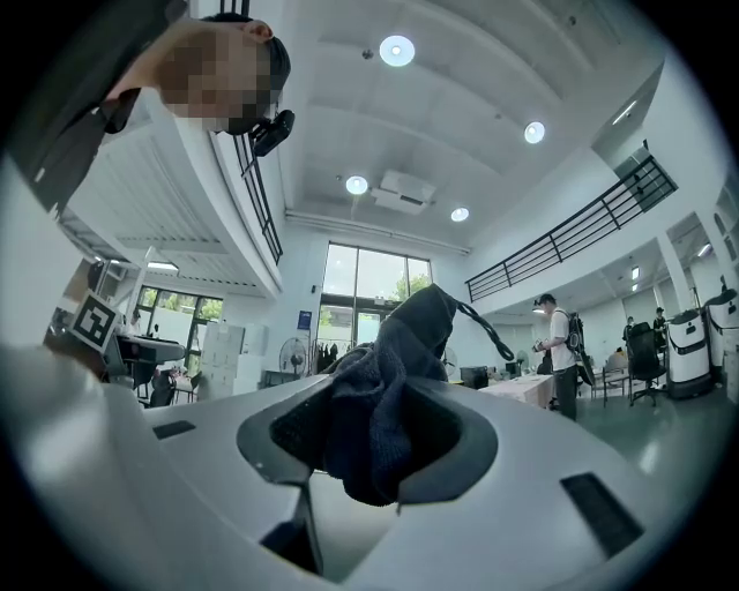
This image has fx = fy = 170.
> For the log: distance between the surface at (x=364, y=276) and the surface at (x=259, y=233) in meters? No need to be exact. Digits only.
3.3
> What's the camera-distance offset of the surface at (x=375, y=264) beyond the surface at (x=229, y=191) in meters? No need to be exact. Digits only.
4.0
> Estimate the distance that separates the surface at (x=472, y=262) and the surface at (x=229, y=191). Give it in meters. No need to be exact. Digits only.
6.6
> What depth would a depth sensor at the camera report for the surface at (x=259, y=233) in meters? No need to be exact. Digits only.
2.2
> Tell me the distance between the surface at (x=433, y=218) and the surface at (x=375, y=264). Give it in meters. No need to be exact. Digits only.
2.8
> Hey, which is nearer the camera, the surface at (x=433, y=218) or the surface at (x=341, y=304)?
surface at (x=341, y=304)
